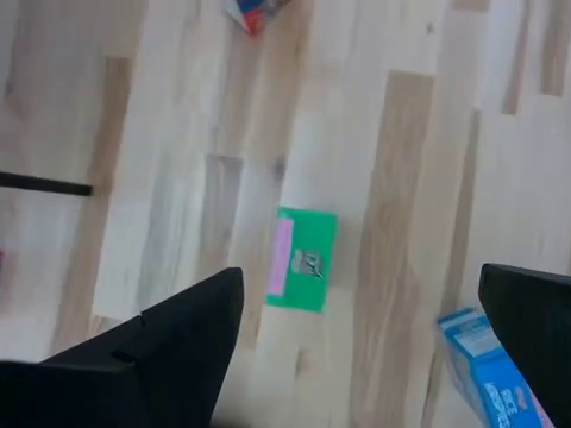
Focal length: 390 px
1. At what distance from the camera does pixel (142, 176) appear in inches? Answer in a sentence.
From the viewpoint of this photo, pixel (142, 176) is 16.4 inches away.
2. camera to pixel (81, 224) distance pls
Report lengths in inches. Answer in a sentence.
The camera is separated from pixel (81, 224) by 16.7 inches.
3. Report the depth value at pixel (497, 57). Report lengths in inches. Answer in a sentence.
The camera sees pixel (497, 57) at a depth of 14.6 inches.
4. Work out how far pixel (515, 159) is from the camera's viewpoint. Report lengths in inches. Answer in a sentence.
The depth of pixel (515, 159) is 14.5 inches.
